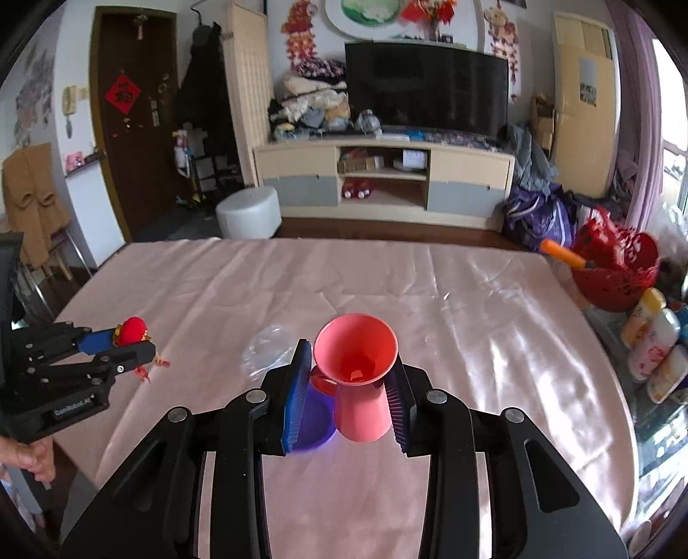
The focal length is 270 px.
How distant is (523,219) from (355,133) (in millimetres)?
1089

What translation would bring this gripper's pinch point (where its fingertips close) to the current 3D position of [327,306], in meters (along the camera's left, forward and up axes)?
(0.022, 0.226, 0.004)

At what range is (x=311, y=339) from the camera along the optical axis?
1.019ft

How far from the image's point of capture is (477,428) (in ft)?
0.208

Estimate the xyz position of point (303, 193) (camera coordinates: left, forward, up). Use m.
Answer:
(0.231, 1.483, 0.523)

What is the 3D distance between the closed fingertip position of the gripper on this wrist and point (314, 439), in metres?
0.137

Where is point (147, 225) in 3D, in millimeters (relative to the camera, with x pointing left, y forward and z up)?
(1648, 1745, 479)

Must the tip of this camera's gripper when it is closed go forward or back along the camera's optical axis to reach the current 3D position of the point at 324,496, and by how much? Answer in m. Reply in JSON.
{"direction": "forward", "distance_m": 0.037}

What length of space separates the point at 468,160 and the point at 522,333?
121.2 centimetres

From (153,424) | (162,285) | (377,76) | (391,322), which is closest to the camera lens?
(153,424)

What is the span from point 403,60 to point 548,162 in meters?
1.072

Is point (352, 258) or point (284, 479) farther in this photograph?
point (352, 258)

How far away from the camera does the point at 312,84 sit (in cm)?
131.2

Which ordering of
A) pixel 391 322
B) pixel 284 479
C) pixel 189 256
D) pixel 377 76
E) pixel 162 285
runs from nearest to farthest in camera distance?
pixel 284 479, pixel 391 322, pixel 162 285, pixel 189 256, pixel 377 76

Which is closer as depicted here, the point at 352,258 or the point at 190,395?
the point at 190,395

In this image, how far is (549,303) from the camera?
319 millimetres

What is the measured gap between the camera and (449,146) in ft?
3.812

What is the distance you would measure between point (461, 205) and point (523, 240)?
1.328ft

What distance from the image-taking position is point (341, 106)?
1371 millimetres

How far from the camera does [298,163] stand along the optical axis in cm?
138.1

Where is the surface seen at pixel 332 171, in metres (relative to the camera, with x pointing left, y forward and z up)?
(0.062, 1.388, 0.622)

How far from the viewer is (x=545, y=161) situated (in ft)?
3.546

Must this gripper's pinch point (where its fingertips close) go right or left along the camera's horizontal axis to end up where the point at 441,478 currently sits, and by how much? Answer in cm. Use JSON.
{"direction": "right", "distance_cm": 2.0}

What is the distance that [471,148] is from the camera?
115.2 centimetres

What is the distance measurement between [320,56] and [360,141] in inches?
32.72

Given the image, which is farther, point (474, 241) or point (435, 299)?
point (474, 241)

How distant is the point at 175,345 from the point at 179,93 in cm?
222.2
